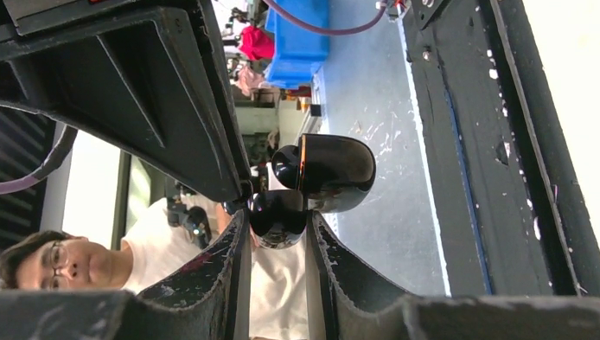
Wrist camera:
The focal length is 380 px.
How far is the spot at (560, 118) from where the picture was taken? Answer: about 0.244 meters
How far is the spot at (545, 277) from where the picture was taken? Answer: about 0.257 meters
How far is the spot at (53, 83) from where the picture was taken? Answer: about 0.134 meters
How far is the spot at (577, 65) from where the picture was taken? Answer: about 0.232 meters
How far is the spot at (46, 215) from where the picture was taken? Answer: about 3.487 meters
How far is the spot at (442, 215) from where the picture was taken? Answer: about 0.371 meters
